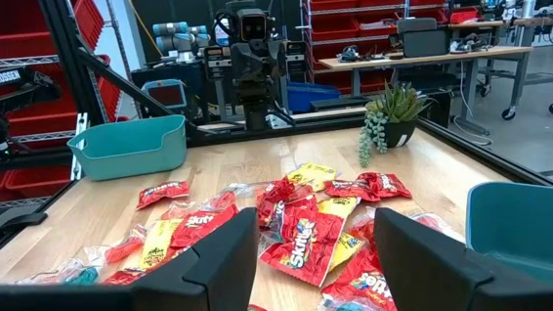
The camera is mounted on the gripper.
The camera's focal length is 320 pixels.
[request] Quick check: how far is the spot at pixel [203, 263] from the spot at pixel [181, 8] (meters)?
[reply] 3.320 meters
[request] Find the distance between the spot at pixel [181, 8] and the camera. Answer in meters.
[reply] 2.966 meters
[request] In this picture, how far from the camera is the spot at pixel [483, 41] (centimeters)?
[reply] 261.3 centimeters
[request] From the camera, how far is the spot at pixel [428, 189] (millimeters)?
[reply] 454 millimeters
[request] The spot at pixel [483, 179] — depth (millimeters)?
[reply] 459 millimeters
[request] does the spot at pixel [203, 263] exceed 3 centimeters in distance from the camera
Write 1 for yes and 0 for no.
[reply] 1
